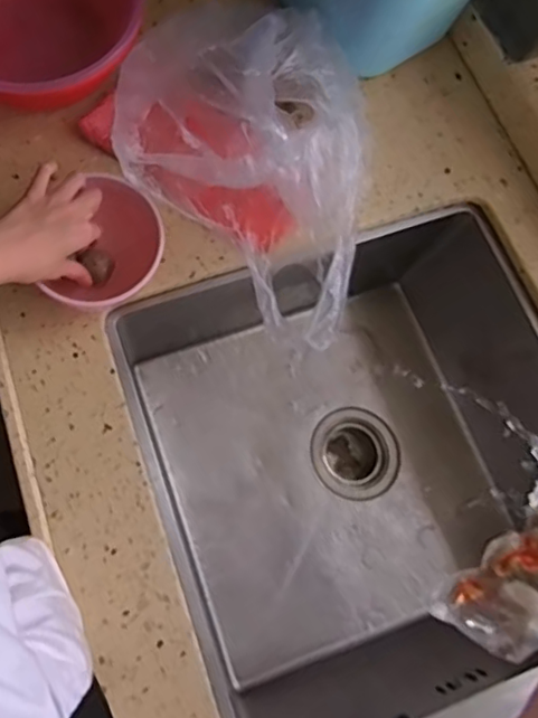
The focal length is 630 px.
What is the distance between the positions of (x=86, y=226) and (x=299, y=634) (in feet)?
1.742

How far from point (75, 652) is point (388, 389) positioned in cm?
54.6

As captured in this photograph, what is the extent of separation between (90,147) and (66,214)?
0.168 metres

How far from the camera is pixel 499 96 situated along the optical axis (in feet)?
2.270

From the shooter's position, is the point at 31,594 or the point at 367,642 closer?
the point at 31,594

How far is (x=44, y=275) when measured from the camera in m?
0.487

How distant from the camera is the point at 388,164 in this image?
0.684 meters

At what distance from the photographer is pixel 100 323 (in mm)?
590

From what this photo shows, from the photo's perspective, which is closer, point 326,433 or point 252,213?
point 252,213

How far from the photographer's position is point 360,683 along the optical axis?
0.691 m

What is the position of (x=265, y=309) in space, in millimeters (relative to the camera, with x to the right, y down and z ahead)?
(-5, -43, 534)

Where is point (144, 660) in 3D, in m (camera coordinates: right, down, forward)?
(-0.105, 0.241, 0.548)

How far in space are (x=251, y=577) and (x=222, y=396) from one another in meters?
0.211

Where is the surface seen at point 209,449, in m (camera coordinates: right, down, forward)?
(-0.077, 0.107, 0.809)

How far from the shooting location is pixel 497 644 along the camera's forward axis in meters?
0.439

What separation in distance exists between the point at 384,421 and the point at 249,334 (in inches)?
7.96

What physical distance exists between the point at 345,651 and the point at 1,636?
21.14 inches

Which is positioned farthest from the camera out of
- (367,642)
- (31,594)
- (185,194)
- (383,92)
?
(367,642)

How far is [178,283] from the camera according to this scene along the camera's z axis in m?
0.623

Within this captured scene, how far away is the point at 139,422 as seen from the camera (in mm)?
619

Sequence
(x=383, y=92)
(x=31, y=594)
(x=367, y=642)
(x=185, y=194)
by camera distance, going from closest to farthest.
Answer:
1. (x=31, y=594)
2. (x=185, y=194)
3. (x=383, y=92)
4. (x=367, y=642)

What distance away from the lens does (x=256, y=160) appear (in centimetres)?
51.3
